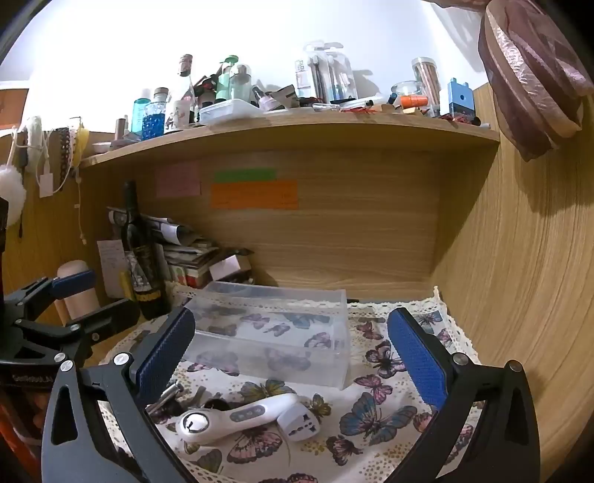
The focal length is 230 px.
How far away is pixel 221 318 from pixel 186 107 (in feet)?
1.30

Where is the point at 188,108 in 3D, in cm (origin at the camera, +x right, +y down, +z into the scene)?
(-16.8, -22.6, 30.0)

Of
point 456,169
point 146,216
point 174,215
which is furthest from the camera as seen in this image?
point 174,215

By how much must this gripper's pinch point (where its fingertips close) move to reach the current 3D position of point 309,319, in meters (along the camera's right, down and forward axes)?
(0.034, 0.105, 0.301)

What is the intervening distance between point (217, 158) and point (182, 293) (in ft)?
1.04

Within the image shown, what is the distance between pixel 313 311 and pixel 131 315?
1.237 feet

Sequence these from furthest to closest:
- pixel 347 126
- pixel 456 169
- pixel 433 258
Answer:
pixel 433 258, pixel 456 169, pixel 347 126

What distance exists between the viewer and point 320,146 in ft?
1.39

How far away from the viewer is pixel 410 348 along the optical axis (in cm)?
8.1

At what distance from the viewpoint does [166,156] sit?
40.5 centimetres

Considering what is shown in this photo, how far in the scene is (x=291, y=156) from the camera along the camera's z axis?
0.46 metres

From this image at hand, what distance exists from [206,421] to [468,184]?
505 mm

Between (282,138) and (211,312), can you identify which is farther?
(211,312)

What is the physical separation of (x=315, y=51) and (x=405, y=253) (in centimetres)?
48.4

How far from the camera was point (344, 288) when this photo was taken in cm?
52.0

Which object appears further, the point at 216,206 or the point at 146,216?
the point at 216,206

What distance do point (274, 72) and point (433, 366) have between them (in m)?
0.58

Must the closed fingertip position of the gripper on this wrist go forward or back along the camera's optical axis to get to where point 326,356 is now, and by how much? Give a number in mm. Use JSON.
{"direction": "forward", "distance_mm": 121}

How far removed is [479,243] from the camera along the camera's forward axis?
0.27m

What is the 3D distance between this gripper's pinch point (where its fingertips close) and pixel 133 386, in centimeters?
9.4

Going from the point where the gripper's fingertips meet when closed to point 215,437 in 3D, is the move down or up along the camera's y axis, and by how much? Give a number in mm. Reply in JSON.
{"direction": "down", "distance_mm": 167}

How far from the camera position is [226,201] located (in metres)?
0.51

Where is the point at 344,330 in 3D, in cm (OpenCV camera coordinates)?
(7.2, 11.4, 29.3)

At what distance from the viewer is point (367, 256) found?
49.0cm

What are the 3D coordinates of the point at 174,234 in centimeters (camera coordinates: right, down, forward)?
(-23.7, -2.4, 42.4)

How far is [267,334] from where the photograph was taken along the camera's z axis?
387 millimetres

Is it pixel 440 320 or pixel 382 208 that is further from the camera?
pixel 382 208
